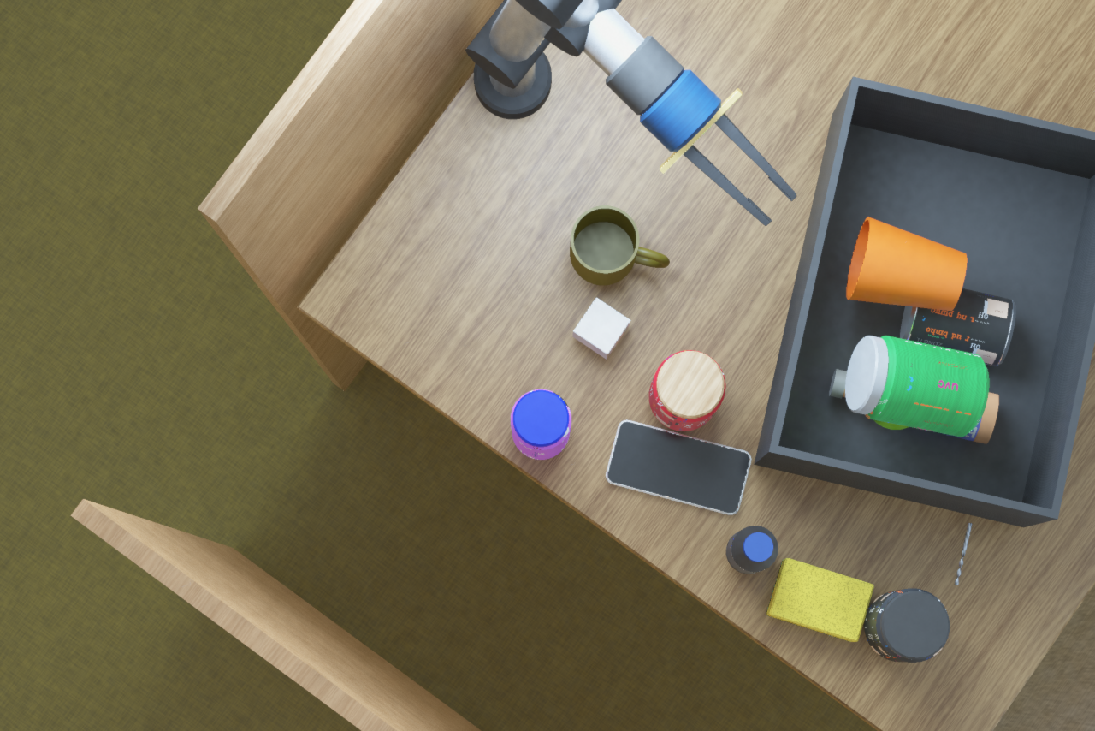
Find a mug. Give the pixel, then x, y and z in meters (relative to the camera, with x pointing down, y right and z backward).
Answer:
(608,246), at (-0.130, 0.067, -2.598)

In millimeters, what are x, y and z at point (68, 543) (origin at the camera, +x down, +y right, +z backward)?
(257, -693, -3428)

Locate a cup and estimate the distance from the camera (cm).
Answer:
(904, 269), 245.3 cm

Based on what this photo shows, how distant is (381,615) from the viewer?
3418 mm

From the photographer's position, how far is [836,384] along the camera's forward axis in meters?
2.540

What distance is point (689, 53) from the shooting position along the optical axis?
2.628 metres

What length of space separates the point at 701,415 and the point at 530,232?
1.003 ft

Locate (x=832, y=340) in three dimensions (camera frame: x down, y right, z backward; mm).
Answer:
(-28, 312, -2588)

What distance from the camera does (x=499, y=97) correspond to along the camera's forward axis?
2.586m

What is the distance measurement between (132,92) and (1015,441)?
5.050ft

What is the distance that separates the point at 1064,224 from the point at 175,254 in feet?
4.650

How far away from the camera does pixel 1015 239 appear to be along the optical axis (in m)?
2.602

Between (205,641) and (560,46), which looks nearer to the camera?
(560,46)

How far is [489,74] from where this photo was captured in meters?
2.472

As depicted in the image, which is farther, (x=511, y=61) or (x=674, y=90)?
(x=511, y=61)

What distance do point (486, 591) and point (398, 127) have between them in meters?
1.059

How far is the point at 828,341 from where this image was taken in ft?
8.490

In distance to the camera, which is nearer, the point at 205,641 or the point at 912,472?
the point at 912,472

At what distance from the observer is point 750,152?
7.498 ft
